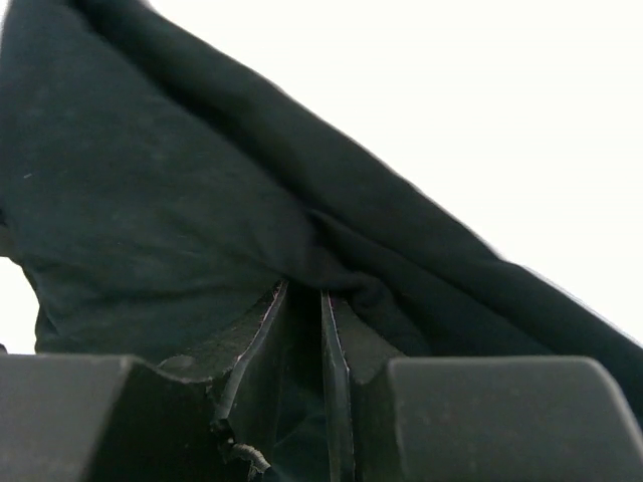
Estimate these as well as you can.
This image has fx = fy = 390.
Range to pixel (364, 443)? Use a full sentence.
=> The range from the camera to pixel (364, 443) is 4.2cm.
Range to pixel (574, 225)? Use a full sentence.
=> The range from the camera to pixel (574, 225) is 11.3cm.
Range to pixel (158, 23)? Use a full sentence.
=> The range from the camera to pixel (158, 23) is 15.3cm.
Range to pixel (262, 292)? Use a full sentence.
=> The range from the camera to pixel (262, 292) is 14.9cm.
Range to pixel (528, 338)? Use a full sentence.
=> The range from the camera to pixel (528, 338) is 12.0cm.
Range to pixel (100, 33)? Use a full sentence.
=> The range from the camera to pixel (100, 33) is 16.6cm.
